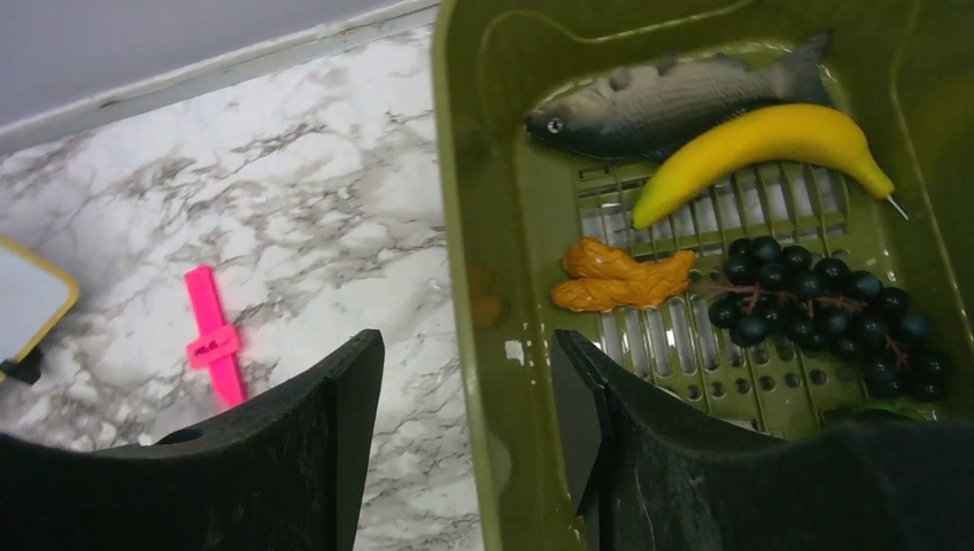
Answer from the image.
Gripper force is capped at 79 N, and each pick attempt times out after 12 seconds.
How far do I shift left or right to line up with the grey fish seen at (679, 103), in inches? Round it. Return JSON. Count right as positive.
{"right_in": 5}
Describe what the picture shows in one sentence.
A black gripper is above a marbled surface and a green bin holding a toy fish, a banana, a bunch of dark grapes and an orange-brown item, with a pink object lying outside the bin.
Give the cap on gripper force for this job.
79 N
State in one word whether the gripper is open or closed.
Open
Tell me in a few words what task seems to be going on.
Sorting toy food with a bin
